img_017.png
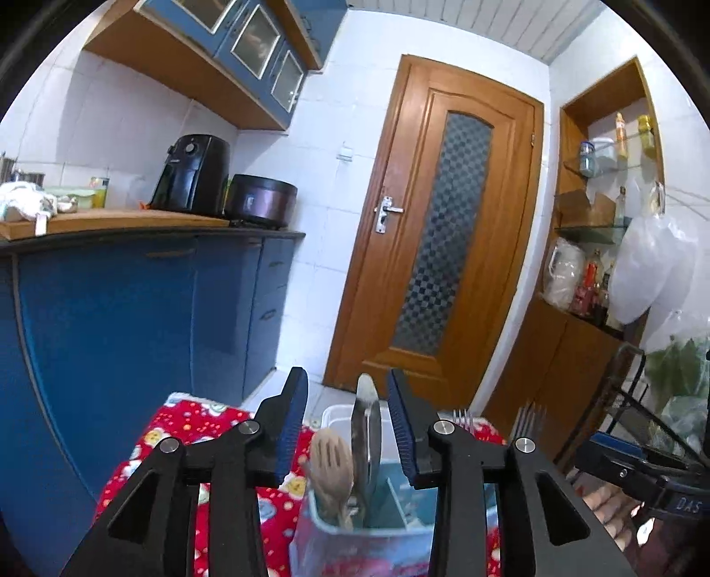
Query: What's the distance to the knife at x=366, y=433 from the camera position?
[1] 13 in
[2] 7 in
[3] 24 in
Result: [2] 7 in
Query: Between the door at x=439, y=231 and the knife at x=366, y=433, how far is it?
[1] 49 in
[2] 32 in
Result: [1] 49 in
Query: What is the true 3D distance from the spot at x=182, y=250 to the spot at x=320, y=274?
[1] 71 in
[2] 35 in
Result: [2] 35 in
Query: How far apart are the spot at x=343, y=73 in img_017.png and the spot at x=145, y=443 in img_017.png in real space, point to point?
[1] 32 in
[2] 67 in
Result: [2] 67 in
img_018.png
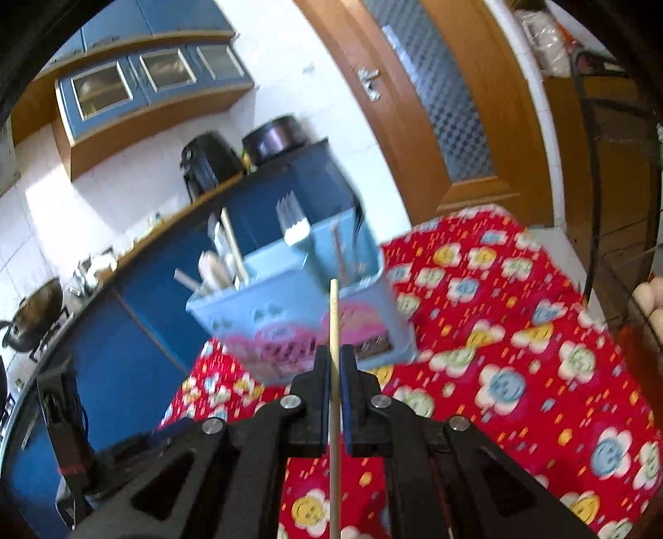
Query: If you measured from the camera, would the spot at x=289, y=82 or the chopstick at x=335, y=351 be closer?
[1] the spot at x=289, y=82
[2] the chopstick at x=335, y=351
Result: [2] the chopstick at x=335, y=351
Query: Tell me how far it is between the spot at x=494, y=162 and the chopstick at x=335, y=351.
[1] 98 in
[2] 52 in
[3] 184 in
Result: [2] 52 in
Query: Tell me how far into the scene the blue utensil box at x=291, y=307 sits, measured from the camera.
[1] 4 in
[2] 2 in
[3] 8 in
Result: [3] 8 in
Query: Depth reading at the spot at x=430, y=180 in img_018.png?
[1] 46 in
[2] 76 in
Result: [1] 46 in
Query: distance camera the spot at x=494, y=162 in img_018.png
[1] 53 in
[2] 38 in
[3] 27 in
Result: [2] 38 in
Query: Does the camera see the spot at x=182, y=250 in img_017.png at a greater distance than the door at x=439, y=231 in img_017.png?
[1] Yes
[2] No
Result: [2] No
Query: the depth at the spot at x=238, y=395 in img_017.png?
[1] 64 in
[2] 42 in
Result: [2] 42 in
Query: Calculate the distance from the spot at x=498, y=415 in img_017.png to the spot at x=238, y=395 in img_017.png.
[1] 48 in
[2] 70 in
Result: [1] 48 in
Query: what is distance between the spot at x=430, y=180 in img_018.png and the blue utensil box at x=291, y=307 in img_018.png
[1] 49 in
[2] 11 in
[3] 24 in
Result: [1] 49 in
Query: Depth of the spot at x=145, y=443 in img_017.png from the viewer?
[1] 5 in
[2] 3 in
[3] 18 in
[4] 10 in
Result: [4] 10 in
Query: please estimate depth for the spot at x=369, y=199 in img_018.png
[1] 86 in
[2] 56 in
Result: [2] 56 in
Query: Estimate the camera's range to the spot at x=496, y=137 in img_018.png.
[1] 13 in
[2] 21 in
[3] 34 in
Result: [3] 34 in
